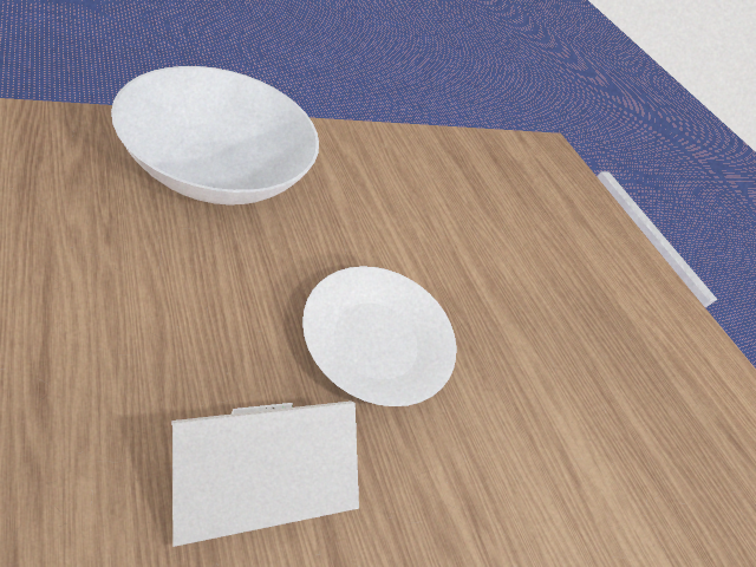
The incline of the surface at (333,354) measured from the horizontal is 29 deg.
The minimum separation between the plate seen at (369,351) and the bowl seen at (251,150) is 9.3 cm.
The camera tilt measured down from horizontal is 48 deg.
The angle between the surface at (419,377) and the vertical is 60 deg.
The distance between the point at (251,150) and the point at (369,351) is 27.3 cm.
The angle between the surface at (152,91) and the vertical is 27 deg.
